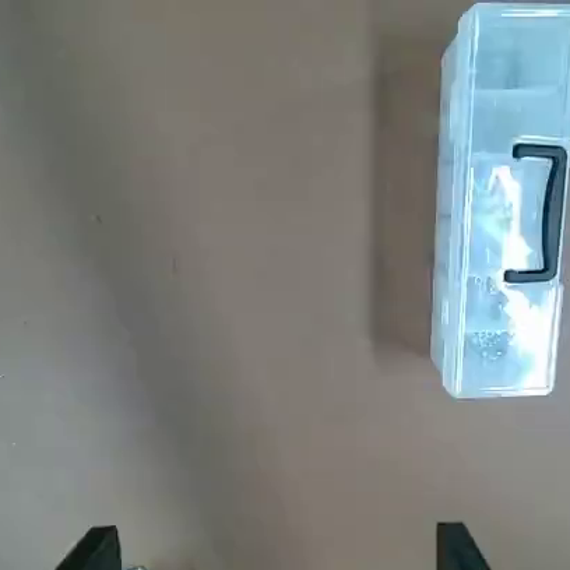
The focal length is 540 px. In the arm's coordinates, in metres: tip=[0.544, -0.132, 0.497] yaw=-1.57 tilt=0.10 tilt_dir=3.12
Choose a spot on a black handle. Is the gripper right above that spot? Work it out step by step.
Black handle: at (552, 217)
Where the gripper would land: (308, 296)
Error right in the image ~ 0.229 m
Error up in the image ~ 0.089 m
Image right, in the arm's axes = (cos(yaw), sin(yaw)) = (cos(-1.57), sin(-1.57)) = (0.001, -1.000)
Image up, in the arm's axes = (-sin(yaw), cos(yaw)) = (1.000, 0.001)
Move = error right * image right + error up * image up = 0.229 * (0.001, -1.000) + 0.089 * (1.000, 0.001) = (0.089, -0.229) m
Target = tip + move = (0.544, -0.132) + (0.089, -0.229) = (0.633, -0.361) m
Distance to move = sqrt(0.089**2 + (-0.229)**2) = 0.246 m
Lined up (within 0.02 m)? 0.246 >= 0.02, so no
